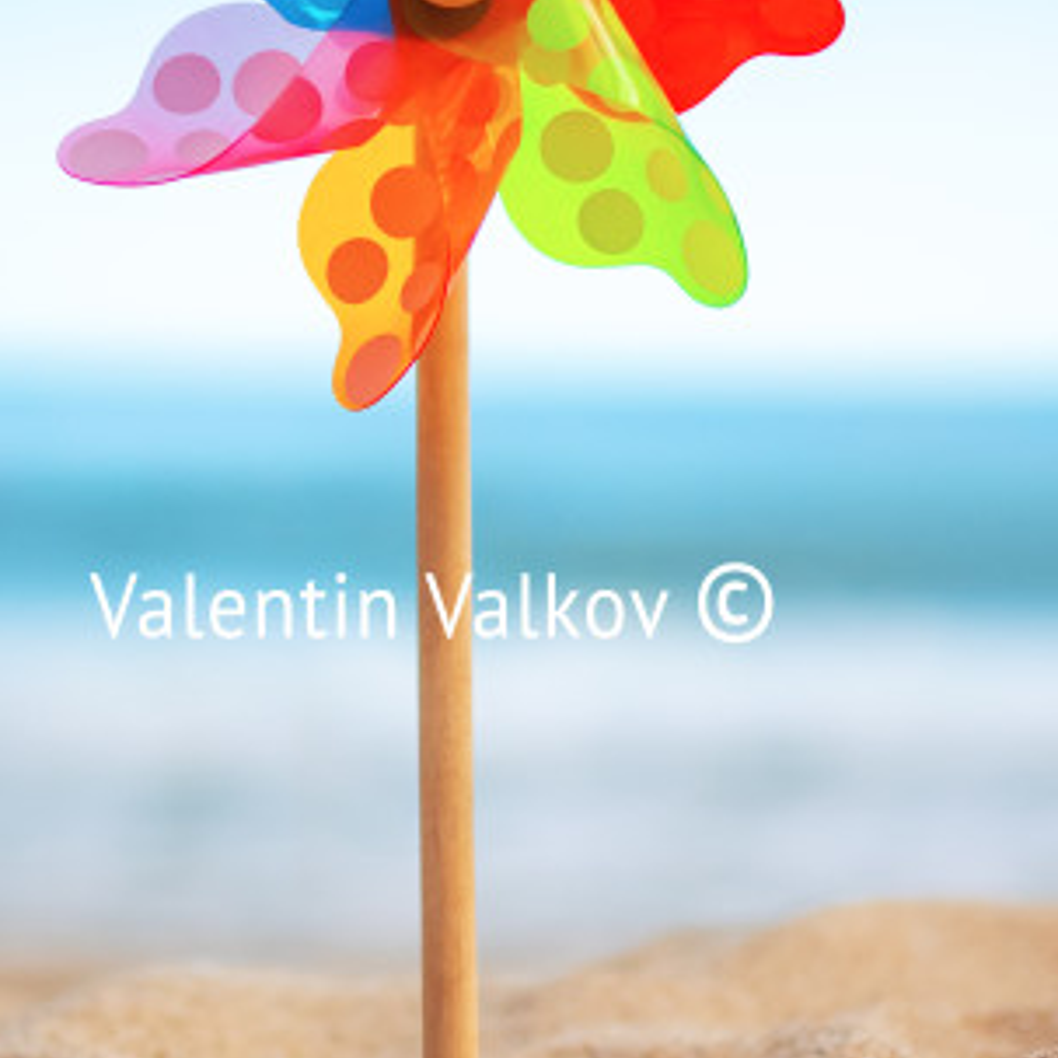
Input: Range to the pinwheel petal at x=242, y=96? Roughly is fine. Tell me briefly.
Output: Somewhere near 49 cm.
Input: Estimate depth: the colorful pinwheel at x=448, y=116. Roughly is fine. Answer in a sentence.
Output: The depth is 49 cm.
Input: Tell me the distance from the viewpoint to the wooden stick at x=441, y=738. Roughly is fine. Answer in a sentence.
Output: That's 50 cm.
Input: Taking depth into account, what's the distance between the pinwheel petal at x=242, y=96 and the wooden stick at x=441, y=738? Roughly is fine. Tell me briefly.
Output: roughly 11 cm
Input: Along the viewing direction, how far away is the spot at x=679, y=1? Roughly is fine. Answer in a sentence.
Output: That's 49 cm.
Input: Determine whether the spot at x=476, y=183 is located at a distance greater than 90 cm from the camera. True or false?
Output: False
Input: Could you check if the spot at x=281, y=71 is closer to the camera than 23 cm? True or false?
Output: False
